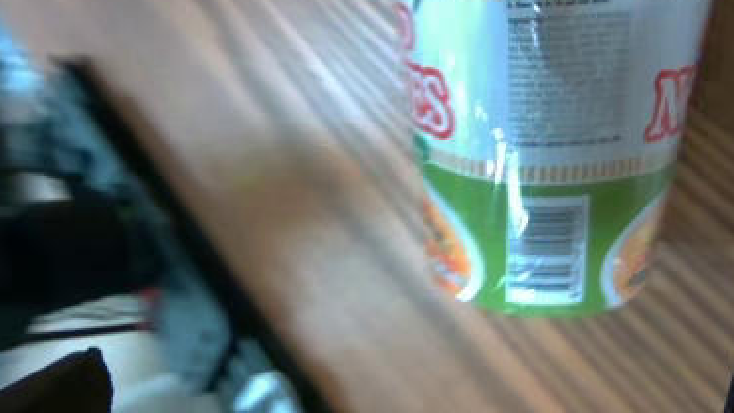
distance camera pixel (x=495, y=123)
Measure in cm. Roughly 15.5 centimeters.
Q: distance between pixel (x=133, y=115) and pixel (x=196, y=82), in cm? Roughly 7.5 centimeters.
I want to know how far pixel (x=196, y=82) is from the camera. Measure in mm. Roughly 370 millimeters.
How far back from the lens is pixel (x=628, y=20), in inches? Roughly 5.5 inches.
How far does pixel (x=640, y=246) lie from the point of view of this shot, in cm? Roughly 17.0 centimeters.
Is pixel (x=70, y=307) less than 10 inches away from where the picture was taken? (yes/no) No.
